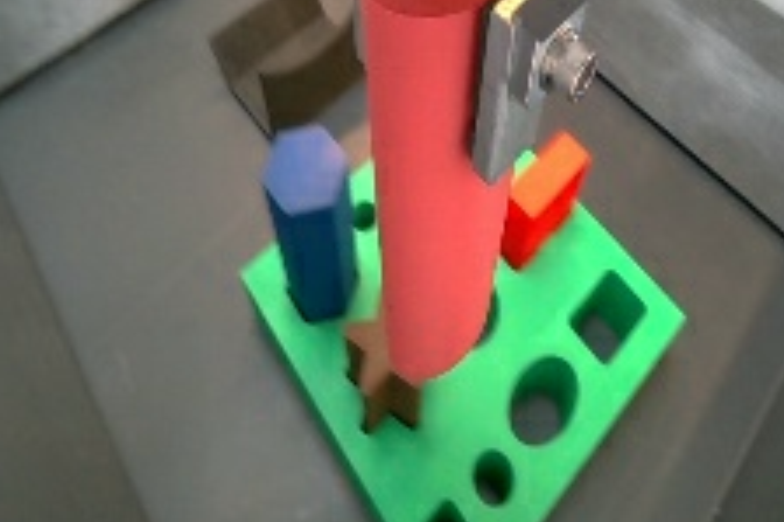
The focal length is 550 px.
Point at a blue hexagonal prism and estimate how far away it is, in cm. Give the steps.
Pixel: (306, 173)
Edges: (274, 227), (351, 220)
Size in the image = √((351 - 274)² + (227 - 220)²) = 77 px
Physical size ≈ 4.6 cm
Depth = focal length × physical size / size in the image = 550 × 4.6 / 77 = 32.9 cm
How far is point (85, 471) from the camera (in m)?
0.361
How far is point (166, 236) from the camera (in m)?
0.474
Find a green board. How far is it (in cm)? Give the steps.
Pixel: (432, 481)
Edges: (343, 454), (650, 279)
Size in the image = √((650 - 343)² + (454 - 279)²) = 353 px
Physical size ≈ 23.9 cm
Depth = focal length × physical size / size in the image = 550 × 23.9 / 353 = 37.2 cm
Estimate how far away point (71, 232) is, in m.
0.473
